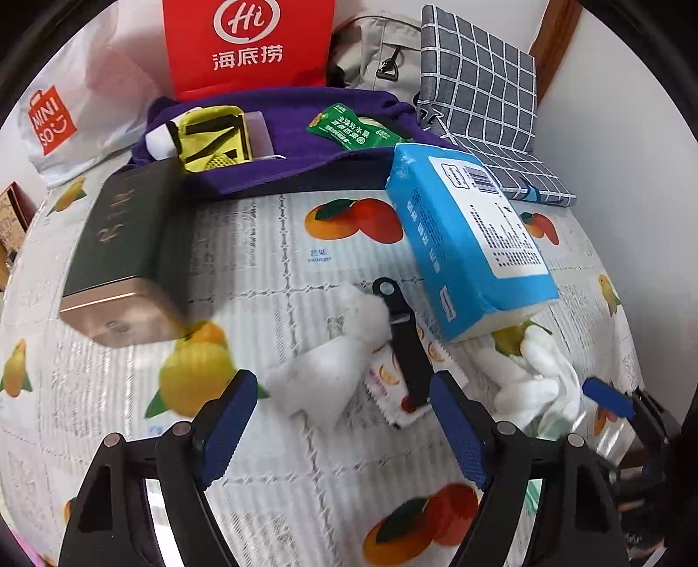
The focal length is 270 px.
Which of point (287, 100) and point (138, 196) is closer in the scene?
point (138, 196)

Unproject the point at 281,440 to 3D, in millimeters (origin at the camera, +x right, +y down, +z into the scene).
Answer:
(-37, 79, 137)

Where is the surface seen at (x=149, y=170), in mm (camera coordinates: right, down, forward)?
(-142, -97, 139)

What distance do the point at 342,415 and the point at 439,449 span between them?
0.223 feet

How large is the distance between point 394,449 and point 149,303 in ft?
0.53

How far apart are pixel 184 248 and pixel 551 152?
737mm

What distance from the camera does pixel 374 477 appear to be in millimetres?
134

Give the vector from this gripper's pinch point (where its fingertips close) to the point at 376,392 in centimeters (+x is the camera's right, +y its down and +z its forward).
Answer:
(1.9, 2.0, 2.5)

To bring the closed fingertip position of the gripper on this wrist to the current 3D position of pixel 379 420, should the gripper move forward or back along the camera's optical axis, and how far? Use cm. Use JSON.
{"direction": "forward", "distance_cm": 2.0}

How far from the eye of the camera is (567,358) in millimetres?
189

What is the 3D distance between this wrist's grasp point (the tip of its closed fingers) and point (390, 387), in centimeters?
4.2

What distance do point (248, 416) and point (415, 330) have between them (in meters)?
0.12

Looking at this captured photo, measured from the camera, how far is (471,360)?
0.18 metres

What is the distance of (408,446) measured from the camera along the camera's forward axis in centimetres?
14.4

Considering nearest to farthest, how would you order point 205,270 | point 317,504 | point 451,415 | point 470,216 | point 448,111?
1. point 451,415
2. point 317,504
3. point 470,216
4. point 205,270
5. point 448,111

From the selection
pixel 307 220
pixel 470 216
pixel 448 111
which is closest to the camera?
pixel 470 216

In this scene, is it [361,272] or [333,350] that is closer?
[333,350]

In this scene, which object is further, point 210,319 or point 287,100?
point 287,100

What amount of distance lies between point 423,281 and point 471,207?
0.07 metres

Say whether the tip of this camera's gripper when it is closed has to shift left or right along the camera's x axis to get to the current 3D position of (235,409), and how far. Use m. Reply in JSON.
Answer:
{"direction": "left", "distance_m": 0.040}

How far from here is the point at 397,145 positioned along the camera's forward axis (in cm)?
19.0

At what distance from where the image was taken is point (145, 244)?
113 mm

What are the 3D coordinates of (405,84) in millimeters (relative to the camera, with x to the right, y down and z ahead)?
(90, -325, 294)

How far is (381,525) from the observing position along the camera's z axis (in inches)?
4.72

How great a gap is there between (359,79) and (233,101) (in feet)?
0.63

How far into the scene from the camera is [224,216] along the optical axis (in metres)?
0.20

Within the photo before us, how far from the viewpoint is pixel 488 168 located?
0.27m
